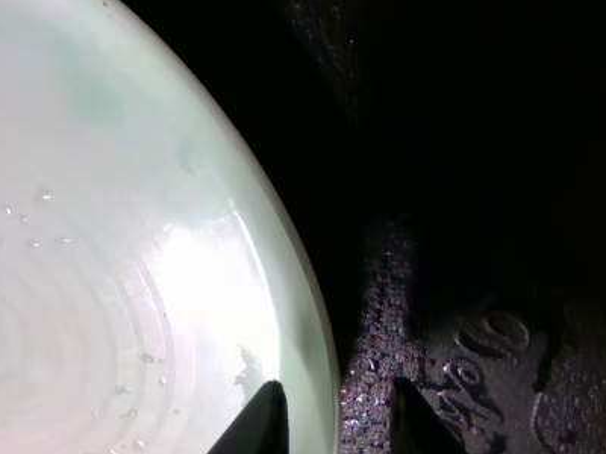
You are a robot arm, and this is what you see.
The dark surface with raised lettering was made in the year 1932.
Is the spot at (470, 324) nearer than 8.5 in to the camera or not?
Yes.
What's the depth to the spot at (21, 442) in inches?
Roughly 5.0 in.
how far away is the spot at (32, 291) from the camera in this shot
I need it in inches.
Roughly 4.3 in.
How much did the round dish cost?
Can't tell from the photo.
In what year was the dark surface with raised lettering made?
It was made in 1932.
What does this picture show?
A pale, shiny round dish with water drops on it lies beside a dark, speckled surface with raised lettering, and two black gripper tips show at the bottom edge.
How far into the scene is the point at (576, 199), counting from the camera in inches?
Roughly 3.4 in.
